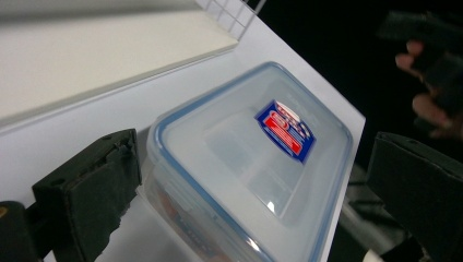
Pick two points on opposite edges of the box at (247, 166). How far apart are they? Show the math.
Physical size ≈ 12.4 cm
Edge pixels: (185, 104), (324, 243)
Size in the image = √((324 − 185)² + (243 − 104)²) = 197 px
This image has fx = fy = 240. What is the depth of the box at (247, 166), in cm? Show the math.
Depth = focal length × physical size ÷ size in the image = 240 × 12.4 ÷ 197 = 15.1 cm
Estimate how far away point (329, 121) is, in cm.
24.3
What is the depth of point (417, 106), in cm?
27.9
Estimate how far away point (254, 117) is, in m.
0.181
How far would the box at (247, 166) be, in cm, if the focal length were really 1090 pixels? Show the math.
Depth = focal length × physical size ÷ size in the image = 1090 × 12.4 ÷ 197 = 68.6 cm
